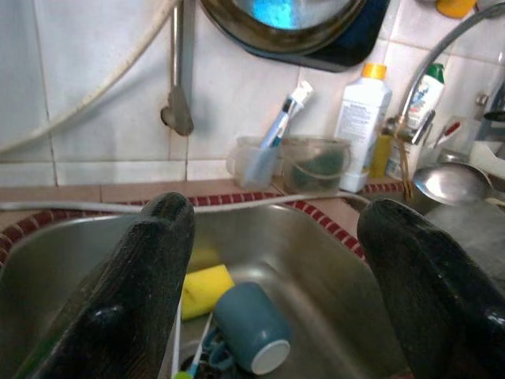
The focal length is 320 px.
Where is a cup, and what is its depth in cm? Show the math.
Location: (253, 331)
Edges: (216, 323), (291, 333)
Apparent span = sqrt((291 - 216)^2 + (333 - 323)^2) = 76 px
Actual span: about 9.9 cm
Distance = focal length * actual span / apparent span = 320 * 9.9 / 76 = 41.7 cm
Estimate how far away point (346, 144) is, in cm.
54.1
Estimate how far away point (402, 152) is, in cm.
68.3
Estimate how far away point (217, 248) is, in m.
0.518
